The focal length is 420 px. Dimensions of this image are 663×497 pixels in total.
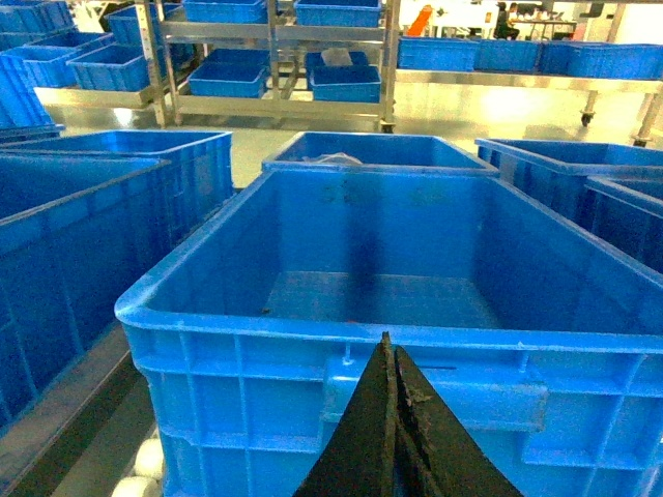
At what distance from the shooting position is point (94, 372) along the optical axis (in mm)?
385

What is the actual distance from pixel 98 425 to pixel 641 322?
43.2 cm

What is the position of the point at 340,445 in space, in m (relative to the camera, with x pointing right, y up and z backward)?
(0.000, -0.030, -0.066)

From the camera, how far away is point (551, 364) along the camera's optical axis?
197 mm

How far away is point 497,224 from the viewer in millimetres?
533

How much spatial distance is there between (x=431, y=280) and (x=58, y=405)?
47.2 centimetres

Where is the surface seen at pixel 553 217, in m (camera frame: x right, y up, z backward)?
(0.202, 0.037, -0.389)

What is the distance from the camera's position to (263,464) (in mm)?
228

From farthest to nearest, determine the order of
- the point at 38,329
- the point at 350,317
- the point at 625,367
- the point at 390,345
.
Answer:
the point at 350,317
the point at 38,329
the point at 625,367
the point at 390,345

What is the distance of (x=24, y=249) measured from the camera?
0.341 meters

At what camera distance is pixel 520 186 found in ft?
2.549

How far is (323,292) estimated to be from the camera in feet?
1.916

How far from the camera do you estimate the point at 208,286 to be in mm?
312

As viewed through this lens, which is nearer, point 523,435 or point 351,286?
point 523,435

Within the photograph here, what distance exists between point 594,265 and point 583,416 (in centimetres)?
15.3

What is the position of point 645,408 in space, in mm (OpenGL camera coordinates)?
(153, -76, -206)

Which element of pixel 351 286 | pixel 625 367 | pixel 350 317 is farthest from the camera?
pixel 351 286

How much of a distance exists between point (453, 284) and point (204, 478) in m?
0.460

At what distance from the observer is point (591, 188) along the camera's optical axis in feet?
1.925

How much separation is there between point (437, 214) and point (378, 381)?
538 millimetres

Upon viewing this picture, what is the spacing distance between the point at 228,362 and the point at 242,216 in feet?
0.749

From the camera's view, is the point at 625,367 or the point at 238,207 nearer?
the point at 625,367

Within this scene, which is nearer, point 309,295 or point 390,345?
point 390,345
